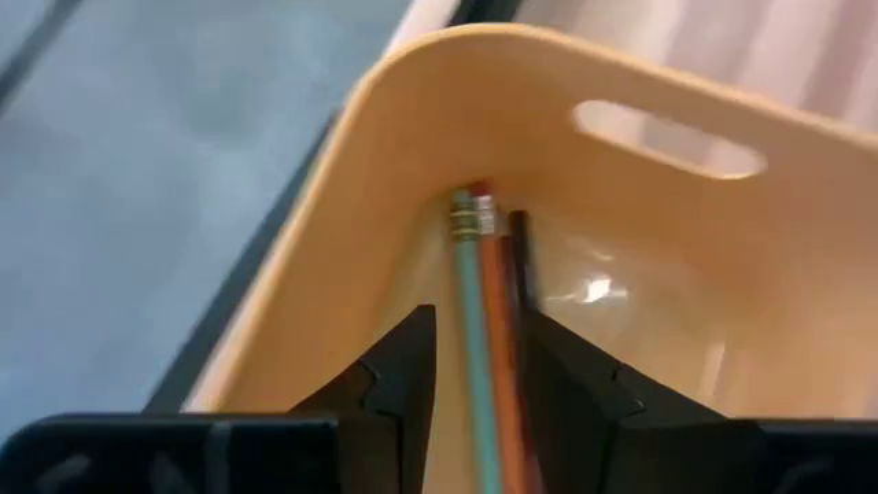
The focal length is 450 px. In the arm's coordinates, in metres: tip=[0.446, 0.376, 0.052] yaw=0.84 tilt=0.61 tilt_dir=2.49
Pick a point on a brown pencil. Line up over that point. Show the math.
Brown pencil: pixel (501, 343)
Where the gripper would land: (478, 339)
Offset right in the image ≈ 0.008 m
Offset up in the image ≈ -0.002 m
Image right, in the arm's axes = (cos(yaw), sin(yaw)) = (cos(0.84), sin(0.84)) = (0.667, 0.745)
Image up, in the arm's axes = (-sin(yaw), cos(yaw)) = (-0.745, 0.667)
Move = offset right · image right + offset up · image up = 0.008 · (0.667, 0.745) + (-0.002) · (-0.745, 0.667) = (0.007, 0.005) m
New position = tip + move = (0.446, 0.376) + (0.007, 0.005) = (0.453, 0.381) m
Distance to move = √(0.007² + 0.005²) = 0.009 m
Lined up to begin with (within 0.02 m)? 0.009 < 0.02, so yes
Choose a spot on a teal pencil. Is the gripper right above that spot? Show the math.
Teal pencil: pixel (464, 221)
Where the gripper would land: (478, 339)
Offset right in the image ≈ -0.004 m
Offset up in the image ≈ 0.041 m
Image right, in the arm's axes = (cos(yaw), sin(yaw)) = (cos(0.84), sin(0.84)) = (0.667, 0.745)
Image up, in the arm's axes = (-sin(yaw), cos(yaw)) = (-0.745, 0.667)
Move = offset right · image right + offset up · image up = -0.004 · (0.667, 0.745) + 0.041 · (-0.745, 0.667) = (-0.033, 0.024) m
New position = tip + move = (0.446, 0.376) + (-0.033, 0.024) = (0.413, 0.400) m
Distance to move = √((-0.033)² + 0.024²) = 0.041 m
Lined up (within 0.02 m)? 0.041 ≥ 0.02, so no
